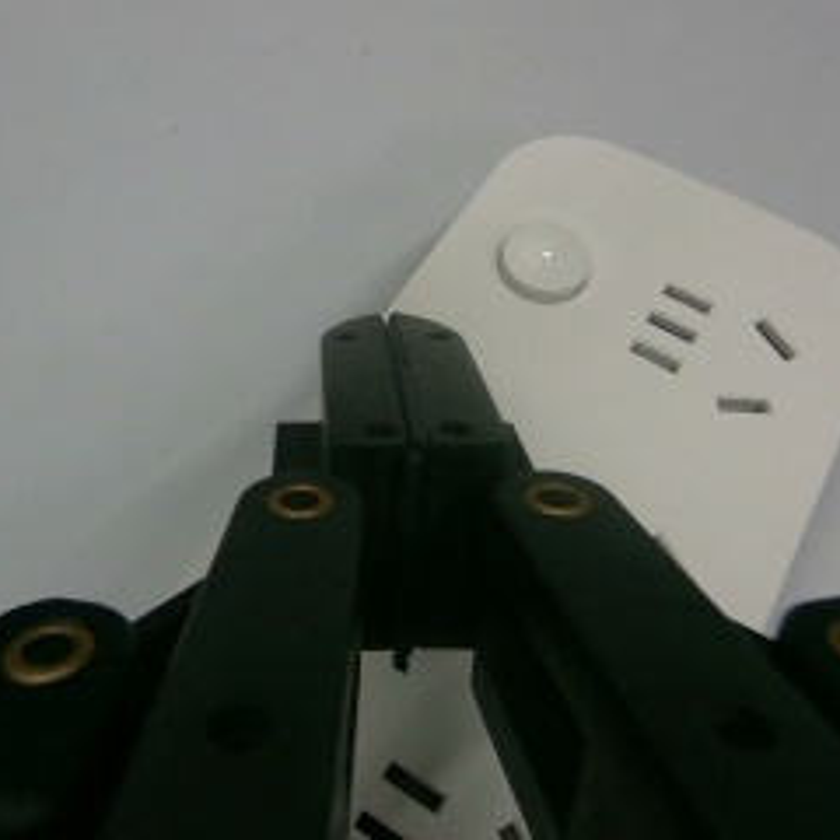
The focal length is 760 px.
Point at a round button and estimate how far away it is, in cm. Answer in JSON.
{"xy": [540, 253], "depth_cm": 12.2}
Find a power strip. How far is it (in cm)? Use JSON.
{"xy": [670, 323], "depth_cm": 11.8}
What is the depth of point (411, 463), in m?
0.081
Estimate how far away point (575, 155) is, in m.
0.134
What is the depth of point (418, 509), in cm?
8.2
